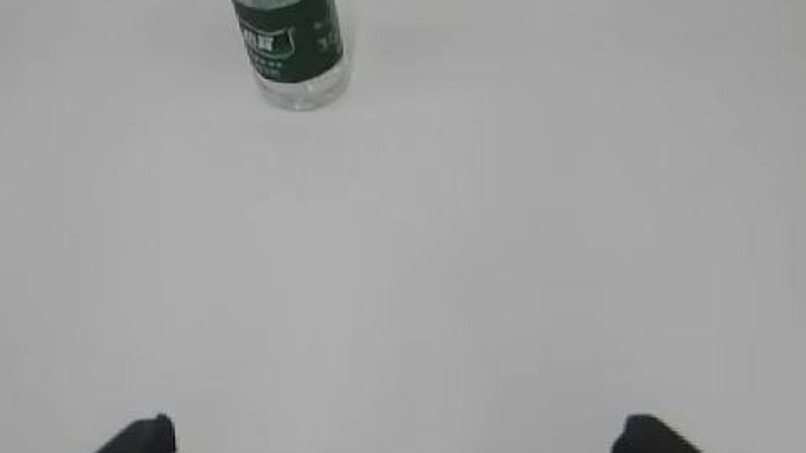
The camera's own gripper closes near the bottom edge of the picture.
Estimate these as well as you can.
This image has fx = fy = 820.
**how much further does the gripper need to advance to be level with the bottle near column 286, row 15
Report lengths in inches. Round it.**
15 inches

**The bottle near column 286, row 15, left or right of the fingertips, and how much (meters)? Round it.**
left by 0.05 meters

